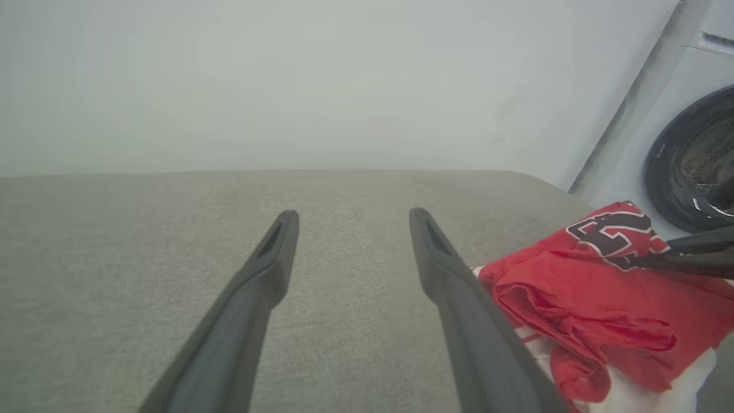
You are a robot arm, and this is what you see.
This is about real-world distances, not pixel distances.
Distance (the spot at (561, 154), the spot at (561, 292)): 936 mm
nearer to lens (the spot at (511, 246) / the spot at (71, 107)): the spot at (511, 246)
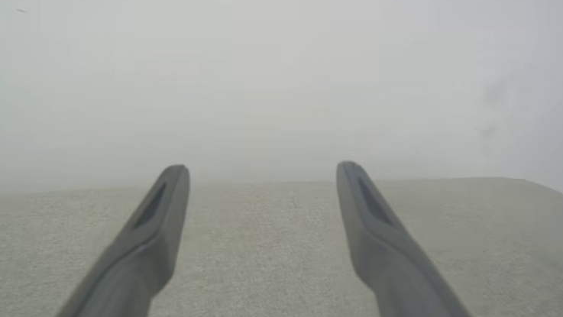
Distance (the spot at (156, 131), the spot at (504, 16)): 663 mm
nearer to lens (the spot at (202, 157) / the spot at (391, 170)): the spot at (202, 157)
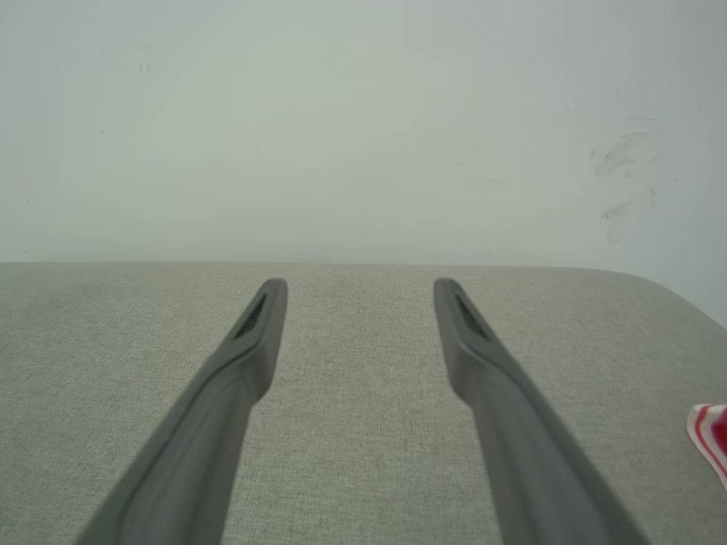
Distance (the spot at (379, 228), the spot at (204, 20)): 413 mm
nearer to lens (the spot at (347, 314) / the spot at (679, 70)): the spot at (347, 314)
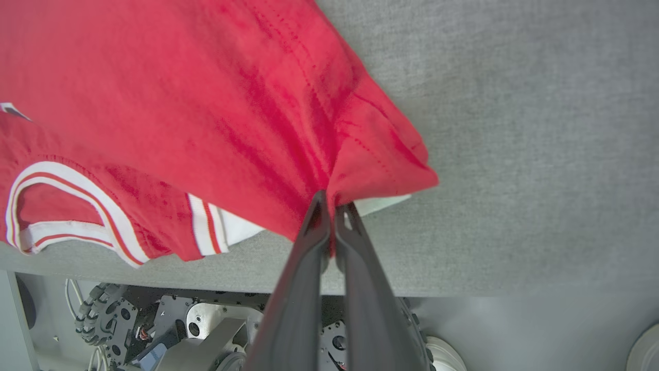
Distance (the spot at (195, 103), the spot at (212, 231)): 73 mm
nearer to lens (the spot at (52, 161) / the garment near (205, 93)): the garment near (205, 93)
